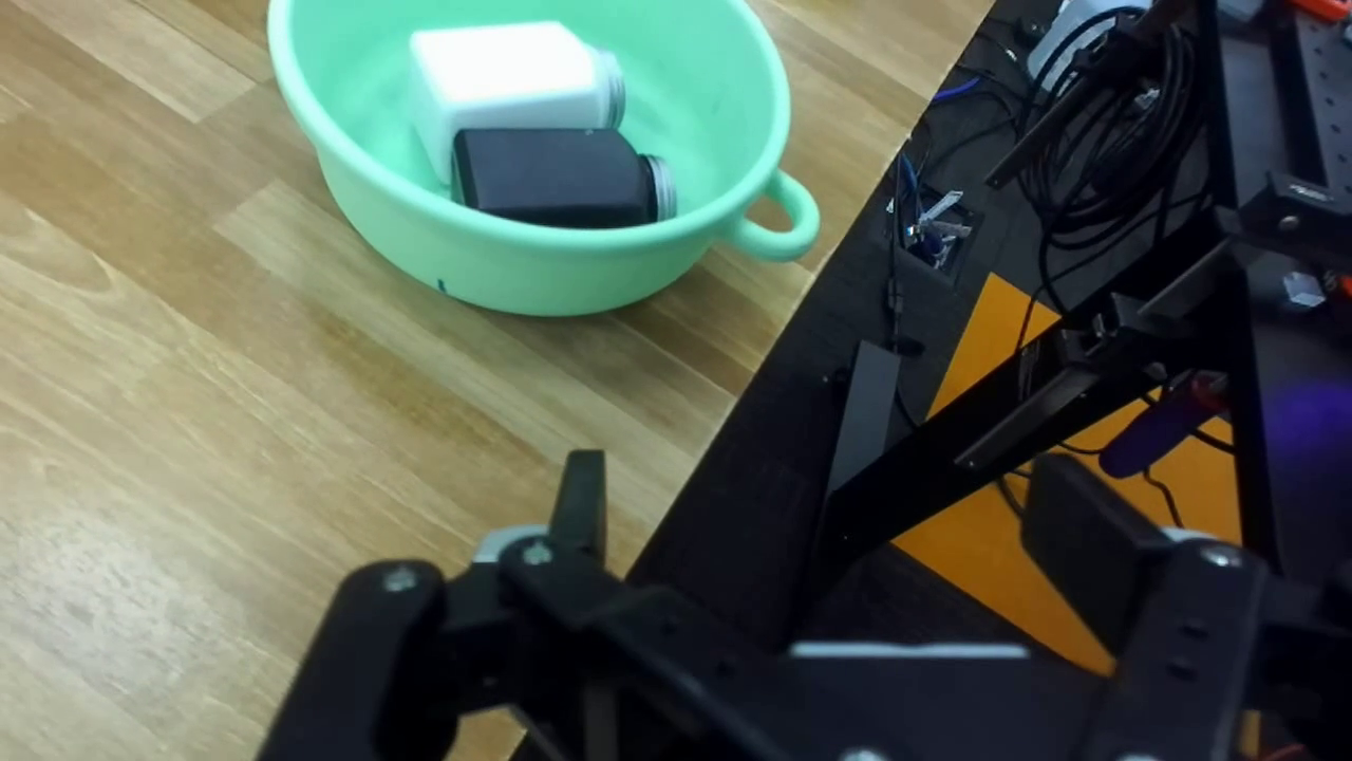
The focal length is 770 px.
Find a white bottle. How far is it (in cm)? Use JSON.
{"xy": [509, 77], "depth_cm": 24.5}
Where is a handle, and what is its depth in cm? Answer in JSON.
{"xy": [776, 246], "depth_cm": 23.4}
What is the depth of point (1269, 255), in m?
0.375
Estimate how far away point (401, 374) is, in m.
0.233
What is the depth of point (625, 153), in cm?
24.4
